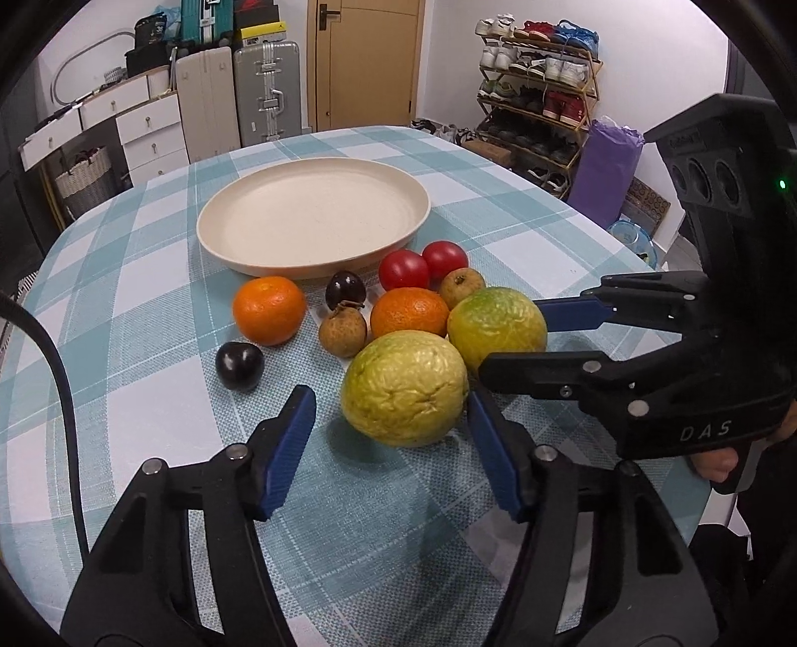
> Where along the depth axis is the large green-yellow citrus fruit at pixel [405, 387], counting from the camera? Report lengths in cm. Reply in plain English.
Seen from the camera, the large green-yellow citrus fruit at pixel [405, 387] lies at a depth of 10.5 cm.
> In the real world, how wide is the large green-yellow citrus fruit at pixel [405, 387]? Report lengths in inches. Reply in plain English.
Edge to edge, the large green-yellow citrus fruit at pixel [405, 387] spans 1.8 in.
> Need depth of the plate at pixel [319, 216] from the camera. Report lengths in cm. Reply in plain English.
The camera is separated from the plate at pixel [319, 216] by 25.7 cm.
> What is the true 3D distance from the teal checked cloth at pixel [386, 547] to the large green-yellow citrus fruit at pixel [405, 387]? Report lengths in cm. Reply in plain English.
Taking depth into account, the teal checked cloth at pixel [386, 547] and the large green-yellow citrus fruit at pixel [405, 387] are 7.1 cm apart.
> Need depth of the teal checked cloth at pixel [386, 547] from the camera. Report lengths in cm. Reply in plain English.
From the viewpoint of this photo, the teal checked cloth at pixel [386, 547] is 9.8 cm away.
